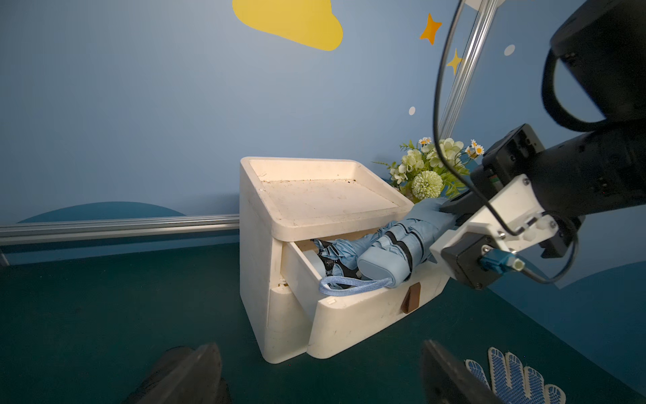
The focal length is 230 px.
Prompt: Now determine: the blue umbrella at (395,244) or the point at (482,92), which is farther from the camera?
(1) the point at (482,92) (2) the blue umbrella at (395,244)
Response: (1)

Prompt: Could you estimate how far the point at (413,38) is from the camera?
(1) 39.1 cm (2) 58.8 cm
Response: (2)

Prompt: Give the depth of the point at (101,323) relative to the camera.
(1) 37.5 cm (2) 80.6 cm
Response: (1)

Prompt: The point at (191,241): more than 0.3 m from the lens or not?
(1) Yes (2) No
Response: (1)

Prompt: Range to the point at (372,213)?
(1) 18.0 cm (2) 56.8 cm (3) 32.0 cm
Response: (3)

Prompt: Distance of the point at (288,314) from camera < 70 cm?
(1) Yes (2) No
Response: (1)

